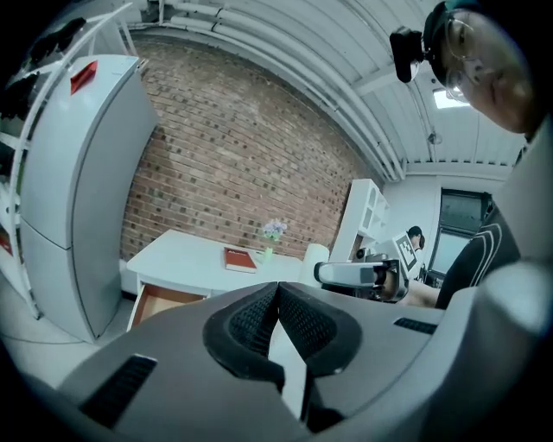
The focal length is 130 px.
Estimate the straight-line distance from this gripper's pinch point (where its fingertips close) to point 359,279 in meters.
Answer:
0.11

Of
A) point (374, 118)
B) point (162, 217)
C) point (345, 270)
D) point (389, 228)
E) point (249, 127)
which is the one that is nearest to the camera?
point (345, 270)

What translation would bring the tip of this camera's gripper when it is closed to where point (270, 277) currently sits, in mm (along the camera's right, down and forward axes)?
(-57, 314, 667)

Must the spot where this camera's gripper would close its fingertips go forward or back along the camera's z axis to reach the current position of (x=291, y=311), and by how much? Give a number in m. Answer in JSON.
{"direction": "back", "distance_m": 0.022}

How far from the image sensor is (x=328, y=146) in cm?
152.6

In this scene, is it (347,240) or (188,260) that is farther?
(347,240)

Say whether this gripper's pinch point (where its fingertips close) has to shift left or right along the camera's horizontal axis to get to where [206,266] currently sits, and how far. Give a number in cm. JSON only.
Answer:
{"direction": "left", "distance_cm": 39.1}

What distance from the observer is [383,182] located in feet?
8.16

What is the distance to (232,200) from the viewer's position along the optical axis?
3.596 ft

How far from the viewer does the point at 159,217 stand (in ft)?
2.72

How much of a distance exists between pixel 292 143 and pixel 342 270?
1431mm

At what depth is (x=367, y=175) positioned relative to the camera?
2.08m

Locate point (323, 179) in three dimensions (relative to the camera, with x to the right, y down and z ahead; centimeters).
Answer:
(57.8, -49.8, 155.4)

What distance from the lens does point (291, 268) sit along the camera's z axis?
110.0 cm

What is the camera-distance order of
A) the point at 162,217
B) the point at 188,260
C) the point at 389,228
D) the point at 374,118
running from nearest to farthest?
1. the point at 188,260
2. the point at 162,217
3. the point at 374,118
4. the point at 389,228

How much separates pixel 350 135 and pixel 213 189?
84.38 inches

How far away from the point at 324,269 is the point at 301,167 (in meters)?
1.38

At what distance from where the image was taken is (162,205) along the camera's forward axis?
828mm

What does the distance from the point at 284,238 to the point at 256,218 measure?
40.1 centimetres

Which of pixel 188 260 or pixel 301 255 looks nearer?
pixel 188 260

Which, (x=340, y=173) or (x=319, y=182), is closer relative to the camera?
(x=319, y=182)

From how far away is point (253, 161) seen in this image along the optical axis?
1.12 metres

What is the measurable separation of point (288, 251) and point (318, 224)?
53.0cm

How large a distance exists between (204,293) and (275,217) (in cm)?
93.4

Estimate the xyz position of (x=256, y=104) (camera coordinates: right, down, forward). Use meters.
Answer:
(-0.213, -1.144, 1.030)

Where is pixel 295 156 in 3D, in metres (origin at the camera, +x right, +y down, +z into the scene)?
(0.187, -0.679, 1.319)

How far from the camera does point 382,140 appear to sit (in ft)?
4.67
